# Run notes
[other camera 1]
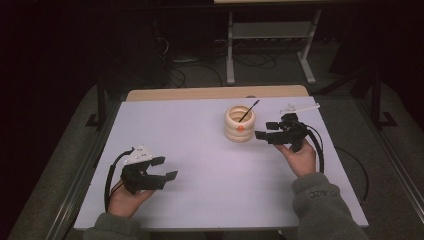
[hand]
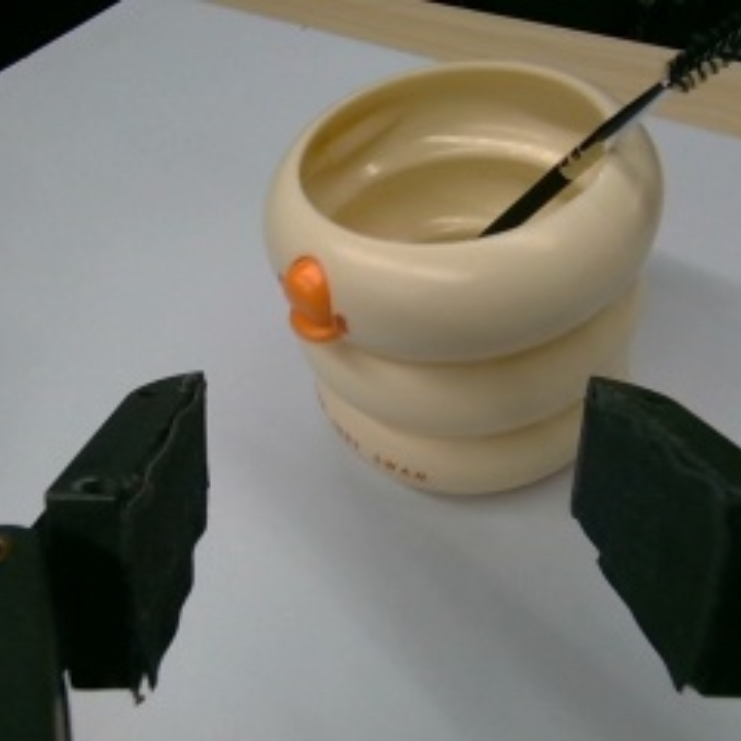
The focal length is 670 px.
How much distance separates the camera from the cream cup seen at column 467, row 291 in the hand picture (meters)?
0.151m
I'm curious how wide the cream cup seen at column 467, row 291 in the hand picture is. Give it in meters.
0.089m
